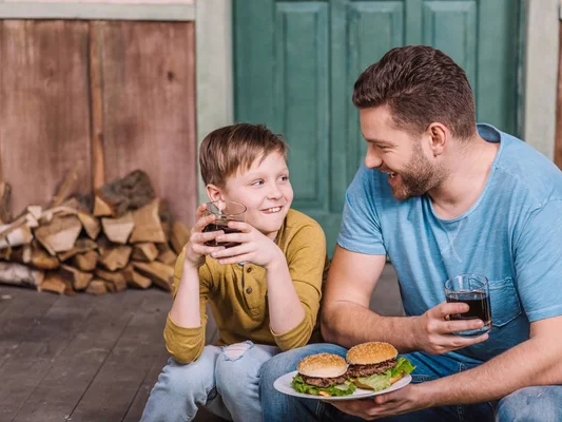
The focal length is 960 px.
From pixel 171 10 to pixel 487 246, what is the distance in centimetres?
316

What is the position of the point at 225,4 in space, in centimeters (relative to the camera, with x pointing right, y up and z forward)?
(-31, 116, 542)

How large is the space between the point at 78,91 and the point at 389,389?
3.54 metres

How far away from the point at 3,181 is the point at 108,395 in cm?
226

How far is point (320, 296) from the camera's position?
3070 millimetres

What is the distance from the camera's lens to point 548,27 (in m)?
5.30

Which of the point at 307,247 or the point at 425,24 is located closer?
the point at 307,247

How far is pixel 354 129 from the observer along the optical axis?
5.73m

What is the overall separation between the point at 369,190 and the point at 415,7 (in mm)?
2784

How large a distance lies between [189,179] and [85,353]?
5.31 feet

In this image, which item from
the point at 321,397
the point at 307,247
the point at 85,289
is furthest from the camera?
the point at 85,289

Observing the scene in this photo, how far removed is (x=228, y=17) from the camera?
5504mm

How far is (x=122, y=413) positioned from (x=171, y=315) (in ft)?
2.72

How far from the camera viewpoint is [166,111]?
18.2 ft

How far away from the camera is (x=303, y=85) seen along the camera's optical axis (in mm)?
5691

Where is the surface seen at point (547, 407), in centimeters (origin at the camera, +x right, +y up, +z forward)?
(69, -51, 248)

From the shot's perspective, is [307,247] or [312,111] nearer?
[307,247]

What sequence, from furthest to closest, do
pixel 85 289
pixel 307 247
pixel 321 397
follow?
pixel 85 289, pixel 307 247, pixel 321 397

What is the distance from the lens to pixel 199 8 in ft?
17.7

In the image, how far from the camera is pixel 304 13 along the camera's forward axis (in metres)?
5.60

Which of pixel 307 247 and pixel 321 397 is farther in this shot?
pixel 307 247

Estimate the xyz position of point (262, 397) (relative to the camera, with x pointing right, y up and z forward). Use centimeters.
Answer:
(-6, -56, 290)

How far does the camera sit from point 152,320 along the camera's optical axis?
15.7 feet
